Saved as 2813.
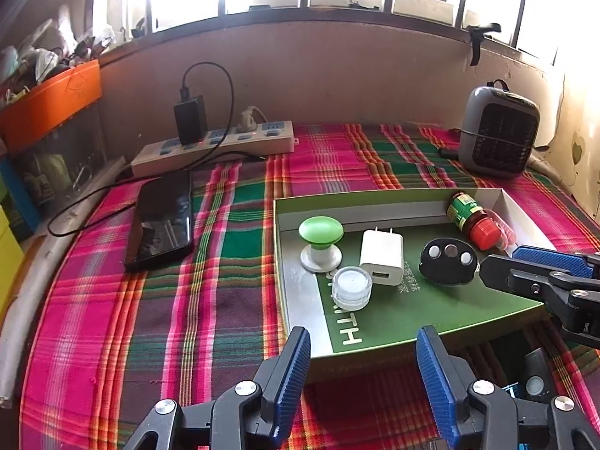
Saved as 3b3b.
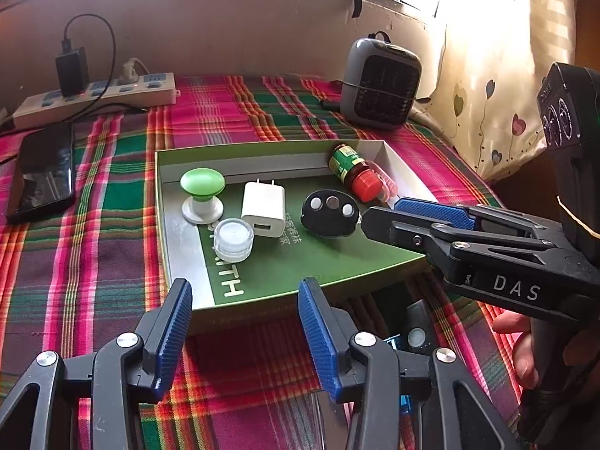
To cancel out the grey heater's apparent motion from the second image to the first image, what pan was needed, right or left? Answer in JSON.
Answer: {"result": "right"}
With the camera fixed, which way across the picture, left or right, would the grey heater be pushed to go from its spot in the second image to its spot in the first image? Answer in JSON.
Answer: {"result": "right"}
